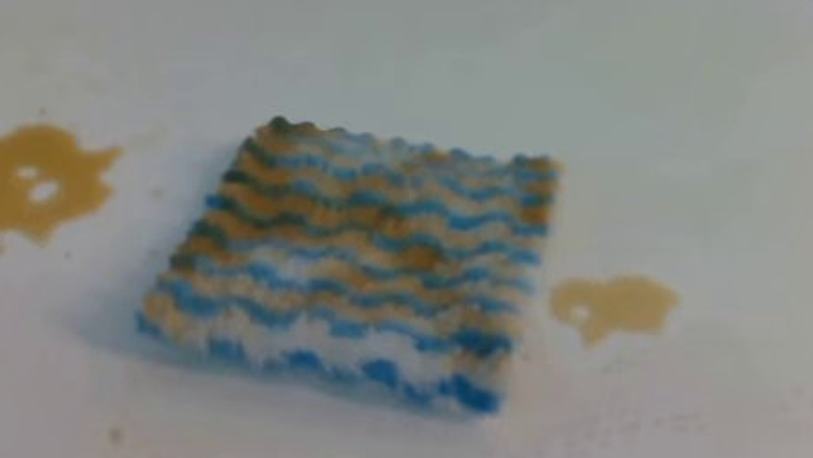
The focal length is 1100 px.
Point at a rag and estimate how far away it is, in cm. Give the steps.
Location: (355, 259)
Opposite edges: (197, 219), (529, 293)
Span in pixels = √((529 − 197)² + (293 − 219)²) = 340 px
Actual span ≈ 10.3 cm
Distance = focal length × actual span / span in pixels = 1100 × 10.3 / 340 = 33.3 cm
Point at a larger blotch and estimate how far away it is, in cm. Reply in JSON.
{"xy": [31, 181], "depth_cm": 34.7}
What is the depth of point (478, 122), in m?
0.403
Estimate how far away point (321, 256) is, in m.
0.328
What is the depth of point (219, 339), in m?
0.302
